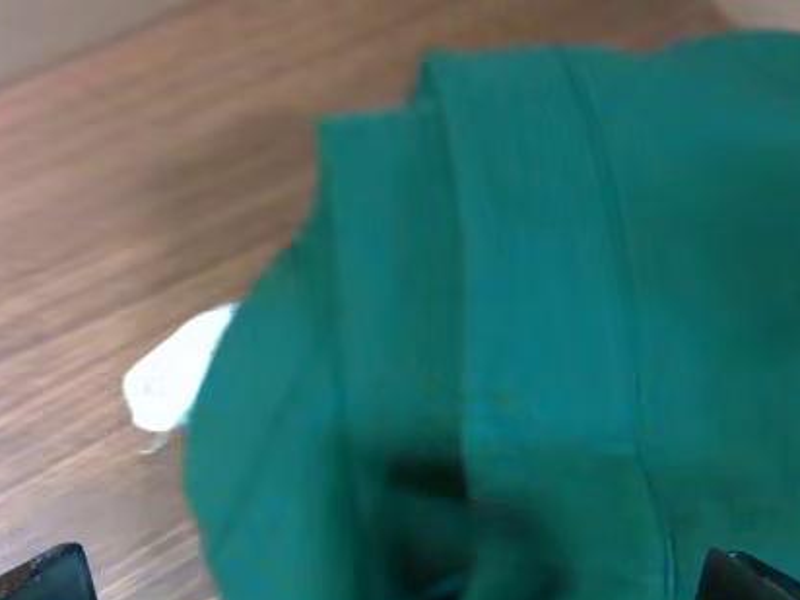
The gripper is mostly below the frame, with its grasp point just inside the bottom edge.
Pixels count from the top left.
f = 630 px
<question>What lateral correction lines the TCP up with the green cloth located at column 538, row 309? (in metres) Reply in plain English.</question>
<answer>0.033m to the right.</answer>
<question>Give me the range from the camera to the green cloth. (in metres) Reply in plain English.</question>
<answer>Somewhere near 0.164m.</answer>
